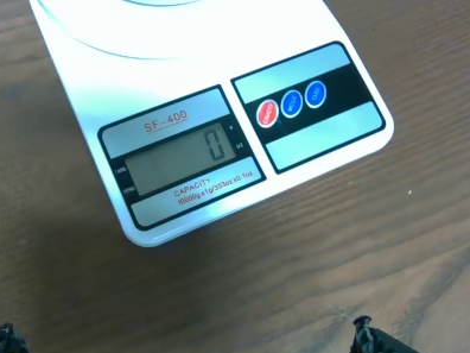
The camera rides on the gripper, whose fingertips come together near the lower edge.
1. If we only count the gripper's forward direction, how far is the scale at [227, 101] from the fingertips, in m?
0.13 m.
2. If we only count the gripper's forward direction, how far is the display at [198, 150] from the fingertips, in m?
0.11 m.
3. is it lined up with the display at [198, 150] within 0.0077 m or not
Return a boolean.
False
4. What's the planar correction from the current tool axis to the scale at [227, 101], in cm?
Right: 2 cm; up: 4 cm.
